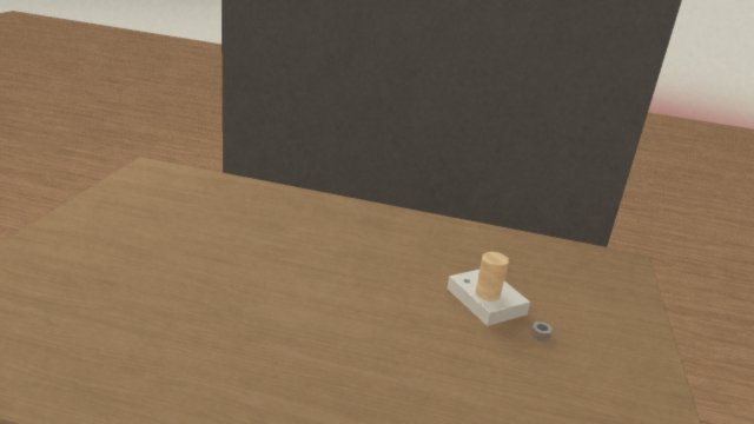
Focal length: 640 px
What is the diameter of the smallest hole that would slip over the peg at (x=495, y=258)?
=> 28 mm
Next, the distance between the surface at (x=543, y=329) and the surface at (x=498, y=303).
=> 54 mm
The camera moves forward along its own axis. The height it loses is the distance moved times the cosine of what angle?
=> 63°
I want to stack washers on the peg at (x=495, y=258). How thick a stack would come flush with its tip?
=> 46 mm
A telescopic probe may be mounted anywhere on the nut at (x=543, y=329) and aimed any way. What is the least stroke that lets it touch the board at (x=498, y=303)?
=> 23 mm
